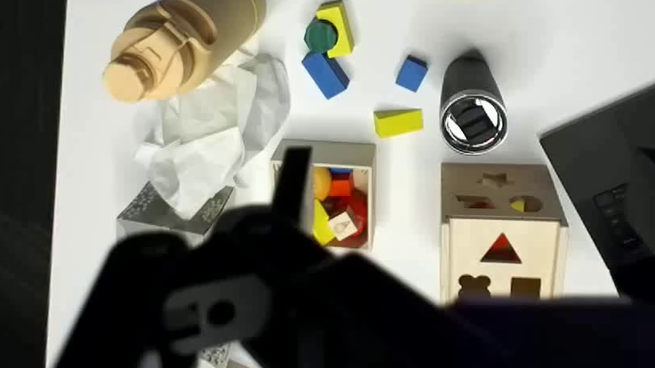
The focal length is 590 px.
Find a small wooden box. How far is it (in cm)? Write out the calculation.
Pixel: (502, 214)
Edges: (441, 233), (567, 233)
Size in the image = 567 − 441 = 126 px
Real size ≈ 13.8 cm
Depth = focal length × real size ÷ size in the image = 590 × 13.8 ÷ 126 = 64.6 cm
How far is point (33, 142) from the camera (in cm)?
186.8
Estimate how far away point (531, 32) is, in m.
0.700
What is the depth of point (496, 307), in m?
0.095
